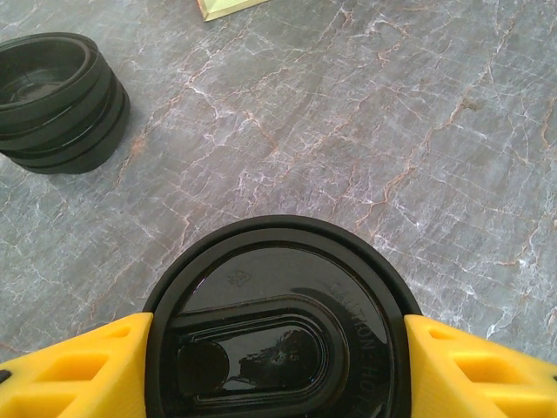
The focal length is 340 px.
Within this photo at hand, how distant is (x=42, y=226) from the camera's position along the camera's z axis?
232 millimetres

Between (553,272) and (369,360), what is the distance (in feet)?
0.548

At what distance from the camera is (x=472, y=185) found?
0.213 meters

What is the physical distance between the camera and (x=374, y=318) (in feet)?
0.296

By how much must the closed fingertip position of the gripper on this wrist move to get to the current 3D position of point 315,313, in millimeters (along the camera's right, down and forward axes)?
(10, -7, -3)

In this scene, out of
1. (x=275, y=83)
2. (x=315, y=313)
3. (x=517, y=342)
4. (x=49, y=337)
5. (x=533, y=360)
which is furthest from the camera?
(x=275, y=83)

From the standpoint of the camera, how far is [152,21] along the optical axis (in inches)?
11.71

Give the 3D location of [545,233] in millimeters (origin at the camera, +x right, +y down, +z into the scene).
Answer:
(158, 14, 197)

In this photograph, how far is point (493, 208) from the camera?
8.10 inches

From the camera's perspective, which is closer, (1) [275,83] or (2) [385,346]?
(2) [385,346]

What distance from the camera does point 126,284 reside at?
0.211 metres

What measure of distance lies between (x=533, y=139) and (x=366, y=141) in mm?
106

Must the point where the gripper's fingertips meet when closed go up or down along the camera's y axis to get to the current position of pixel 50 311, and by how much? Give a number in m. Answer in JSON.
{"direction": "down", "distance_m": 0.028}

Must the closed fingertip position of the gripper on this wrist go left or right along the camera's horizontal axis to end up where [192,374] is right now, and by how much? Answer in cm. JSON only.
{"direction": "left", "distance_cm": 2.2}

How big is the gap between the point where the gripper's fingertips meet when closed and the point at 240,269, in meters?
0.021

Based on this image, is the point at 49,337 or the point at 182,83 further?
the point at 182,83

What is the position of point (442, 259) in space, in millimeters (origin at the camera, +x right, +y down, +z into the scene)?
(98, 29, 198)

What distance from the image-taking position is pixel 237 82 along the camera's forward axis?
0.262m

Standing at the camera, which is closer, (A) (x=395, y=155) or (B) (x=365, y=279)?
(B) (x=365, y=279)

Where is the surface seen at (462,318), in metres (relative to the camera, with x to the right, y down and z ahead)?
(0.103, 0.059, 0.185)

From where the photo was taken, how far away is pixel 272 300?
9.3cm

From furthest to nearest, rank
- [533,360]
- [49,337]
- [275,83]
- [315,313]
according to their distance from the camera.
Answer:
1. [275,83]
2. [49,337]
3. [315,313]
4. [533,360]

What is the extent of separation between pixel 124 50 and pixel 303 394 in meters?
0.303

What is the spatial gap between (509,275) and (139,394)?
0.197 metres

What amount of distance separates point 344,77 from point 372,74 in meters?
0.021

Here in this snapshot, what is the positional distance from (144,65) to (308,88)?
137mm

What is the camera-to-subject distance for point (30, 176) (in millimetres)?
249
